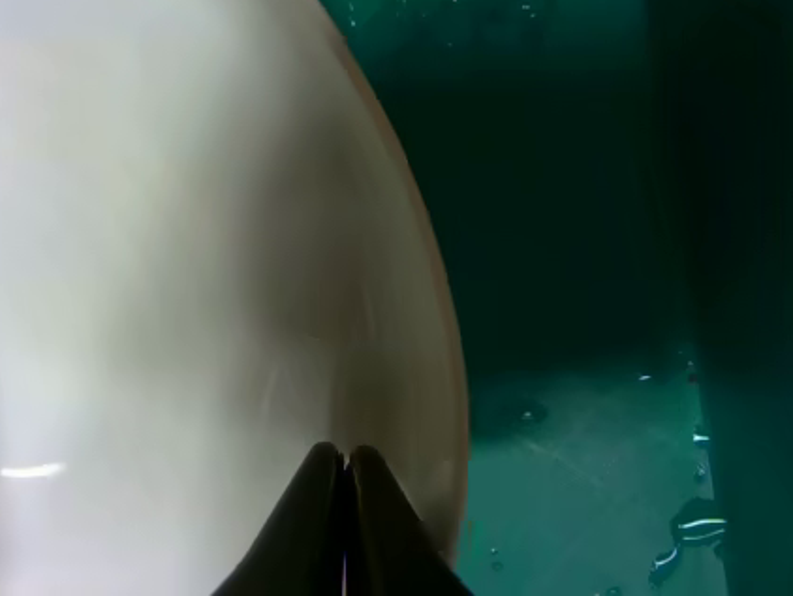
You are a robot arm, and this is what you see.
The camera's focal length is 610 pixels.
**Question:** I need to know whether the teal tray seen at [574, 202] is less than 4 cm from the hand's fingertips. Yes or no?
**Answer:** no

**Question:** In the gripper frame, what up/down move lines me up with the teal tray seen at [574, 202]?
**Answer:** 4.2 cm up

